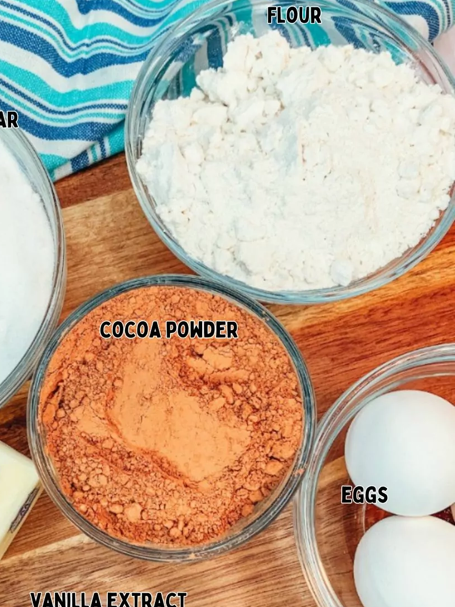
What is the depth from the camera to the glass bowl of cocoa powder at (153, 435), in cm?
28.2
